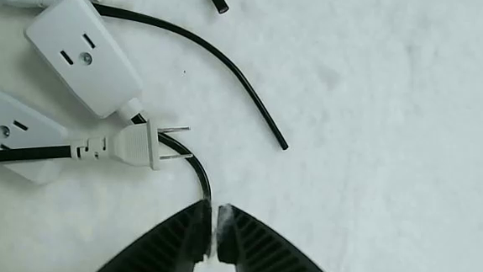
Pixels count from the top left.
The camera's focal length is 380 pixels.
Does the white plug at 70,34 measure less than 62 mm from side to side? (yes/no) Yes
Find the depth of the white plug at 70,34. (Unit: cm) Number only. 16.1
